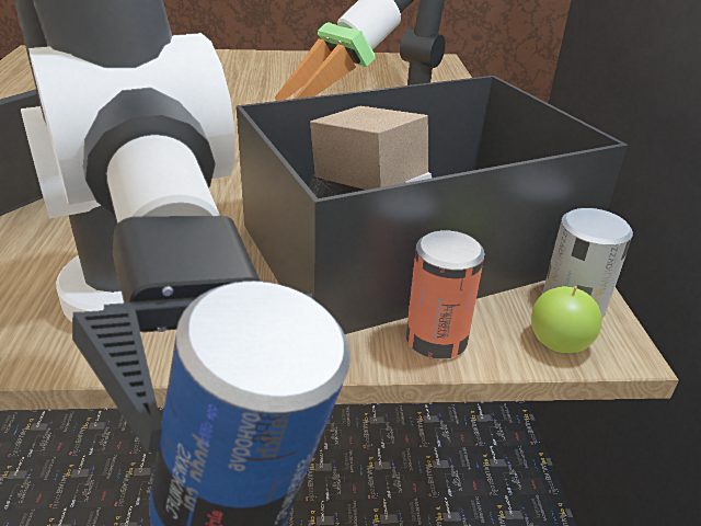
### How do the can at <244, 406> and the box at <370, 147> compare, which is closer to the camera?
The can.

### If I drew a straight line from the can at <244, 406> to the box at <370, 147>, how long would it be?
48.1 cm.

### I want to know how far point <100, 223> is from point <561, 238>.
48.3 cm.

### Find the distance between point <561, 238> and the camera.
68.2 cm.

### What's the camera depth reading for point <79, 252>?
65.2 cm.

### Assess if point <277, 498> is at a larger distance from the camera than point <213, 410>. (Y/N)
Y.

